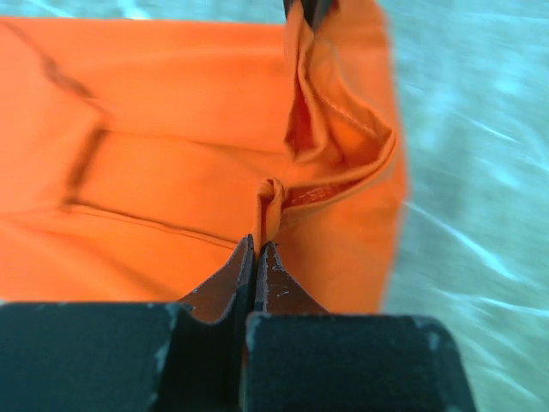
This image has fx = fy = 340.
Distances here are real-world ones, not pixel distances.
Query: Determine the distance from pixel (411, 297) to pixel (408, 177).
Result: 8.0 cm.
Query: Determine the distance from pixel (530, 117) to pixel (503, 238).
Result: 8.8 cm.
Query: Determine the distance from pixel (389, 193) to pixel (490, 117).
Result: 9.6 cm.
